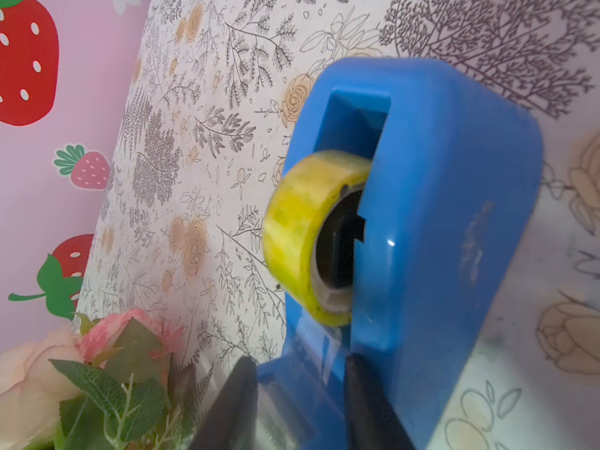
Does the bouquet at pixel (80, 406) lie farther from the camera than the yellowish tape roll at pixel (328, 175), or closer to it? Farther
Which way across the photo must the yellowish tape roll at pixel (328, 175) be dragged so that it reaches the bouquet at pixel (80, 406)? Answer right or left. Left
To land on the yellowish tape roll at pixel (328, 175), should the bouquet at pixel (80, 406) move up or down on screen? Up
